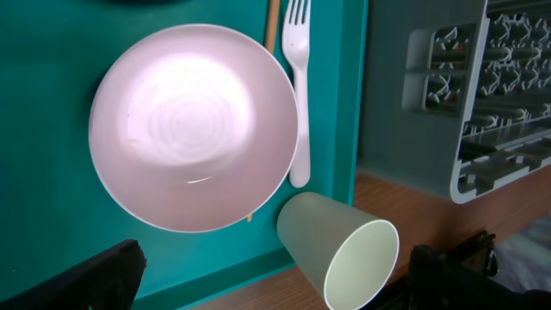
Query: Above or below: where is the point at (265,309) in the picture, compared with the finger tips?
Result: Below.
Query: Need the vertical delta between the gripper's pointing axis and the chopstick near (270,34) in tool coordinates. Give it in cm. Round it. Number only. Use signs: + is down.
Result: -6
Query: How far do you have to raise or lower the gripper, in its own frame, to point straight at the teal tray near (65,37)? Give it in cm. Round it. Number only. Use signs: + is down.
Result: -6
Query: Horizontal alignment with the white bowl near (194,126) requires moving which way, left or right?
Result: left
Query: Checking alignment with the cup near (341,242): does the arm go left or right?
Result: right
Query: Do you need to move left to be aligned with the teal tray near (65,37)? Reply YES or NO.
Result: YES.
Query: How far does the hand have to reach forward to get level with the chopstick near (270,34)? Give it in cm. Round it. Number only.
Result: 15
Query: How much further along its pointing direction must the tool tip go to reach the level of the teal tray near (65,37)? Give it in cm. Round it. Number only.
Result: 9
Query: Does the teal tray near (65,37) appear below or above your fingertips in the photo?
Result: Above.
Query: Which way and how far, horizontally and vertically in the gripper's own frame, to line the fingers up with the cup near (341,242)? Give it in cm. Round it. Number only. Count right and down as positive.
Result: [4, 6]
